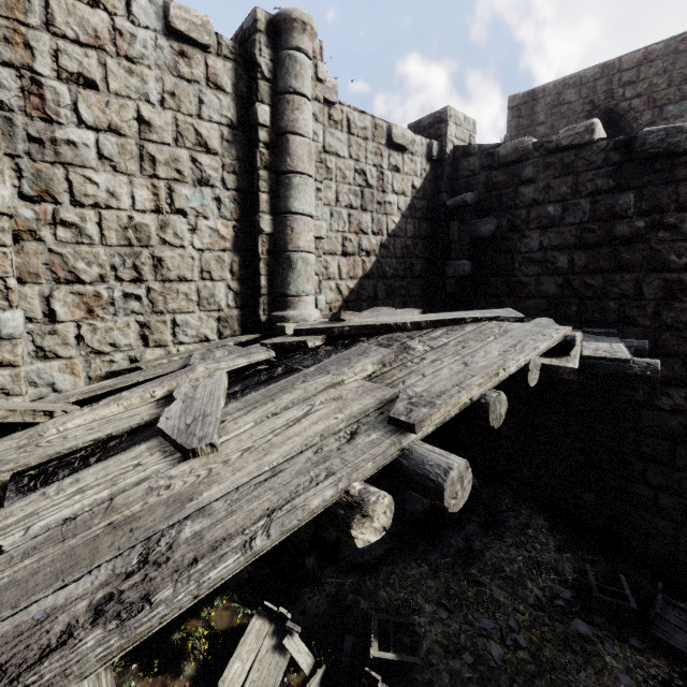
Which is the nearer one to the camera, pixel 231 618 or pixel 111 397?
pixel 111 397

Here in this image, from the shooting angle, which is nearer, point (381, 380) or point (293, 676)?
point (381, 380)

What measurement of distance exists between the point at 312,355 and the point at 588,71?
43.8 feet

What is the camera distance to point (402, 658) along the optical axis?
450 cm

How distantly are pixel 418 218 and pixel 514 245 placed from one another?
91.3 inches

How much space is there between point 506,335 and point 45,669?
4.14 meters

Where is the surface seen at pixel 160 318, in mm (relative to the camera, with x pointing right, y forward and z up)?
(-2695, 5059, 371)

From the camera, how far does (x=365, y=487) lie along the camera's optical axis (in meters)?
1.84

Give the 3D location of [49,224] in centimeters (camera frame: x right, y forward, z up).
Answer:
(-356, 416, 144)

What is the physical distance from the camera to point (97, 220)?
14.6ft

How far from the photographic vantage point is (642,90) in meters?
9.85

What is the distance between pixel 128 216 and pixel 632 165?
817 cm

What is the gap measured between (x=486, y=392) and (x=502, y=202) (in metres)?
6.58

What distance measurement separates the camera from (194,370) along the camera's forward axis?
12.6 feet

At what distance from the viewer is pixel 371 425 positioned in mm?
2420

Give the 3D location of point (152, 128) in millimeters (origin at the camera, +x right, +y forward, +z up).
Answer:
(-2628, 4738, 2969)

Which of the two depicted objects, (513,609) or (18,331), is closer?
(18,331)

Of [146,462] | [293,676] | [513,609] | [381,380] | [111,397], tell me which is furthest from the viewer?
[513,609]

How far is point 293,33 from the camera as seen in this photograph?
535 cm

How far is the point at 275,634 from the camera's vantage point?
16.4 feet

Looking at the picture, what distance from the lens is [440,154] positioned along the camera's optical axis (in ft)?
27.9

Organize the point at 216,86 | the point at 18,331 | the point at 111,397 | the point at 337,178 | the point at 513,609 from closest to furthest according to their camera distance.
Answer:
the point at 111,397, the point at 18,331, the point at 216,86, the point at 513,609, the point at 337,178

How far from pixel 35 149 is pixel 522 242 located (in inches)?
324
